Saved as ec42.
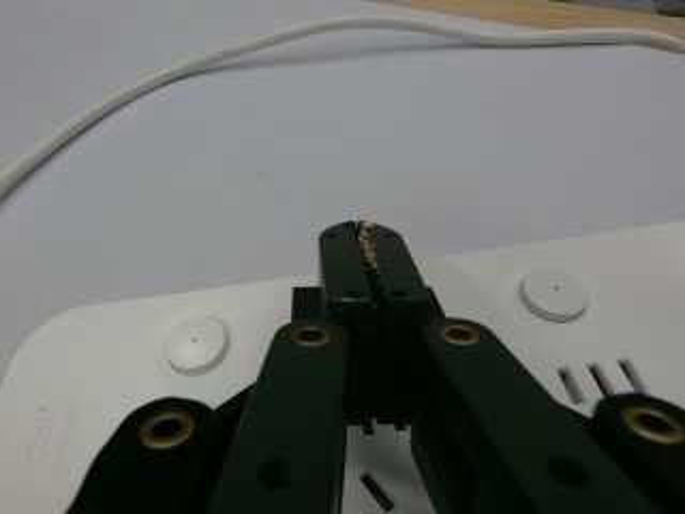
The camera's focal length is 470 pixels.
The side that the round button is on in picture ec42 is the left.
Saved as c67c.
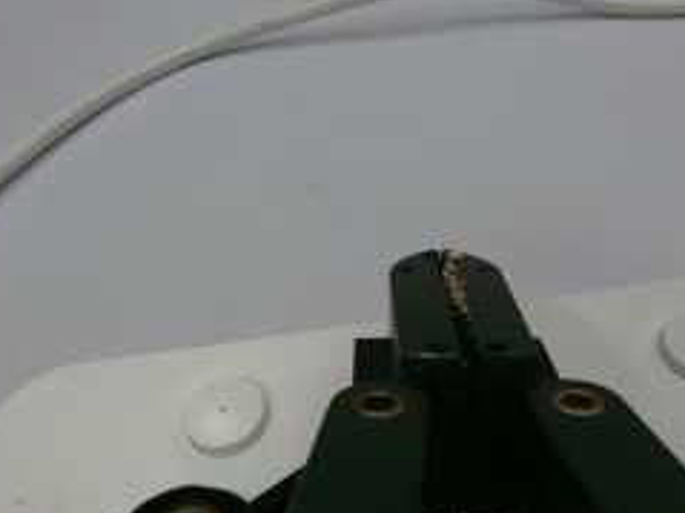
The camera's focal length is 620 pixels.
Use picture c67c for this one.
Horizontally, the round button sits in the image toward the left.
